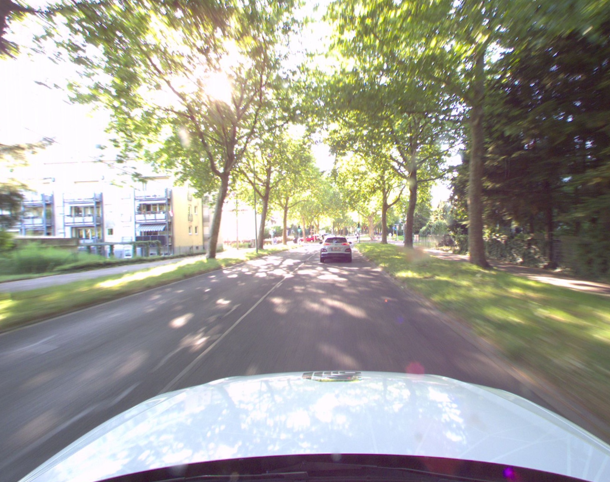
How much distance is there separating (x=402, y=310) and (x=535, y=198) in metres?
12.5

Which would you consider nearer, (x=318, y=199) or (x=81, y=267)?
(x=81, y=267)

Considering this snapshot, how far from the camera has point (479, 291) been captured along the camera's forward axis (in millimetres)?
7855

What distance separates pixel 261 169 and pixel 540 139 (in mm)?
27256

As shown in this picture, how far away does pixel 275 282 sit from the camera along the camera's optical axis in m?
12.1

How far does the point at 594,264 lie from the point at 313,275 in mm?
11844

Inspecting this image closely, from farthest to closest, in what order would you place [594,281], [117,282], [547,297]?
[594,281] → [117,282] → [547,297]

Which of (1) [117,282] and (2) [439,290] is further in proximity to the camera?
(1) [117,282]

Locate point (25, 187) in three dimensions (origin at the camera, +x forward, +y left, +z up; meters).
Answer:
(13.91, 10.16, 1.93)

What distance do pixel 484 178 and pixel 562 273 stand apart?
227 inches

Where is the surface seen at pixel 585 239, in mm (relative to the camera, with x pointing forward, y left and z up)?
(14970, -12231, 46)

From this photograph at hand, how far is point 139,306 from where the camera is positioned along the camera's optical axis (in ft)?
27.5

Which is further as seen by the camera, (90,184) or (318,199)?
(318,199)

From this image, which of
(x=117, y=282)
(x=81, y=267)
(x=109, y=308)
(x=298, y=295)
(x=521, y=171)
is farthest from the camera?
(x=81, y=267)

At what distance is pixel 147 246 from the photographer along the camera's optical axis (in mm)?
37330

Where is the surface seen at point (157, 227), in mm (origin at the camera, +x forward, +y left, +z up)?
(42916, 16838, 1553)

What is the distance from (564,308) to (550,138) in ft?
34.7

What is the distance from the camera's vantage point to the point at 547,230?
19931 mm

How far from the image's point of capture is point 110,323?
22.3ft

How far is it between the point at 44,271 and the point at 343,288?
20060 millimetres

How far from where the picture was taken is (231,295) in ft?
31.2

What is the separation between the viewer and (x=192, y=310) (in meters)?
7.74

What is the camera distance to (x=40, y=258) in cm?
2191
